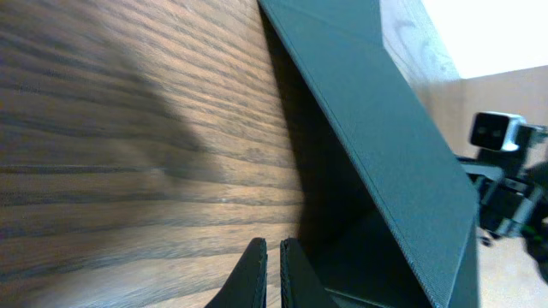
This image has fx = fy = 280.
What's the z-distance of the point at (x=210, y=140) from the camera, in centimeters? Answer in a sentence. The depth is 12.8 cm.
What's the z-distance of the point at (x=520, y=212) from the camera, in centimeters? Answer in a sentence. The depth is 28.5 cm.
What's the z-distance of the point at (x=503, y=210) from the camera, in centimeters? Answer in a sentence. The depth is 29.3 cm.
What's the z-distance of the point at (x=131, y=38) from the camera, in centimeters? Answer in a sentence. The depth is 10.2 cm.
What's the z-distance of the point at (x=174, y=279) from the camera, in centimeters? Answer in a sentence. The depth is 11.2 cm.
